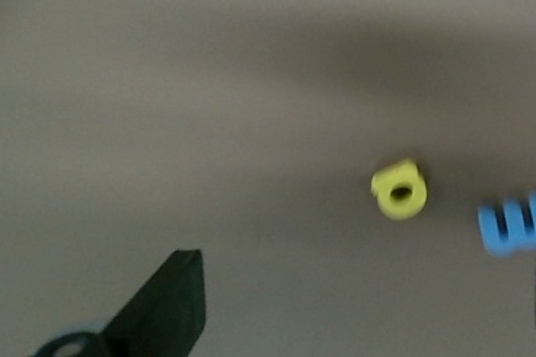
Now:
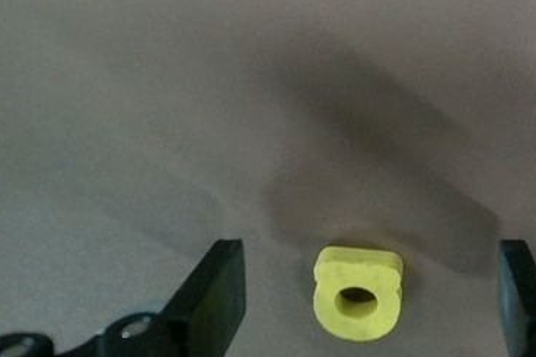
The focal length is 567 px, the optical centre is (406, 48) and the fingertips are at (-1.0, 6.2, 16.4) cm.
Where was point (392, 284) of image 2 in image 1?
[421, 181]
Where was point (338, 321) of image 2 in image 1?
[397, 208]
